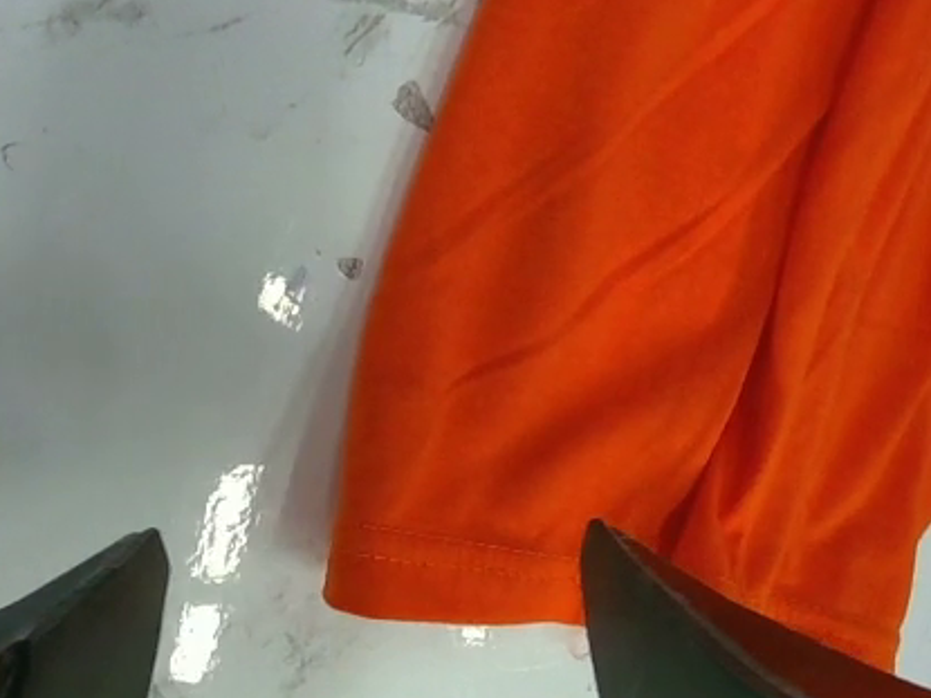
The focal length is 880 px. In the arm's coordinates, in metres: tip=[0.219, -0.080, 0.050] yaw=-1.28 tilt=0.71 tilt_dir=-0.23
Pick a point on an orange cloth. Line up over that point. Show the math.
Orange cloth: at (741, 221)
Going straight down, the gripper lands at: (290, 480)
Gap right in the image: about 0.107 m
Gap up in the image: about 0.053 m
Image right, in the arm's axes = (cos(yaw), sin(yaw)) = (cos(-1.28), sin(-1.28)) = (0.287, -0.958)
Image up, in the arm's axes = (-sin(yaw), cos(yaw)) = (0.958, 0.287)
Move = gap right * image right + gap up * image up = 0.107 * (0.287, -0.958) + 0.053 * (0.958, 0.287) = (0.081, -0.087) m
Target = tip + move = (0.219, -0.080) + (0.081, -0.087) = (0.300, -0.167) m
Distance to move = sqrt(0.081^2 + (-0.087)^2) = 0.119 m
Lined up before the move (within 0.02 m)? 0.119 >= 0.02, so no
